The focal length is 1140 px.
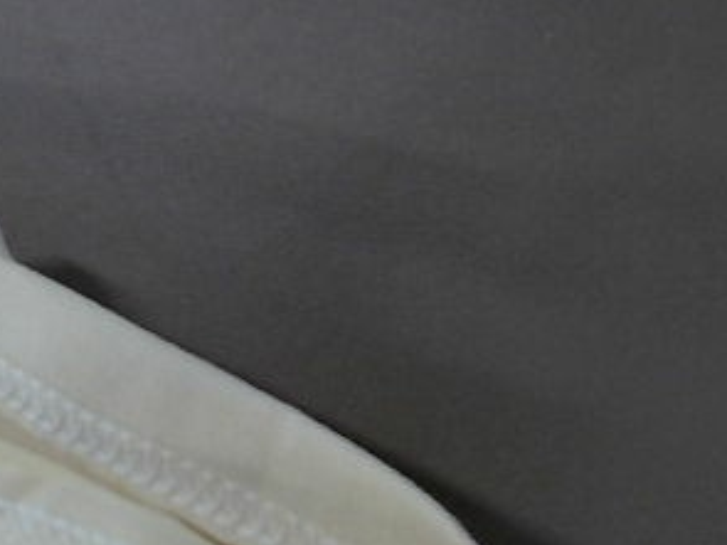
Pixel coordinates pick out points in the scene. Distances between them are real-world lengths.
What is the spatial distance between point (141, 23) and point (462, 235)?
67 mm

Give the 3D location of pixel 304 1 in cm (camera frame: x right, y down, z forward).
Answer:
(-1.0, -4.6, 19.3)

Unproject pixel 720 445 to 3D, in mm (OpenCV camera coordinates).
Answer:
(56, 27, 184)

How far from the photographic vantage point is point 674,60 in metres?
0.182

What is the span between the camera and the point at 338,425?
19.4 cm

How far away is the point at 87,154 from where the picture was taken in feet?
0.658

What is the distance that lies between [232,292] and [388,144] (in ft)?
0.121

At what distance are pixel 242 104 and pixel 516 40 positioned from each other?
0.047 metres

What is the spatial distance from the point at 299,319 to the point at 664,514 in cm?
6.7

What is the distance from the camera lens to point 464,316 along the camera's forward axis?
19.0cm

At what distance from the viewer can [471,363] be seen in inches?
7.48

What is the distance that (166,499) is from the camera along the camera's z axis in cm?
18.2

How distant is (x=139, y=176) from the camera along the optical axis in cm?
19.9

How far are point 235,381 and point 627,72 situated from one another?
0.260 ft

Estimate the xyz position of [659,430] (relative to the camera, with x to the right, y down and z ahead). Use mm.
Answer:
(47, 25, 185)

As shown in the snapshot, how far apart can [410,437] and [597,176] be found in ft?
0.172

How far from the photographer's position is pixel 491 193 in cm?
18.8

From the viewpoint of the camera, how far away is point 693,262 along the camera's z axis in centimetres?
18.3
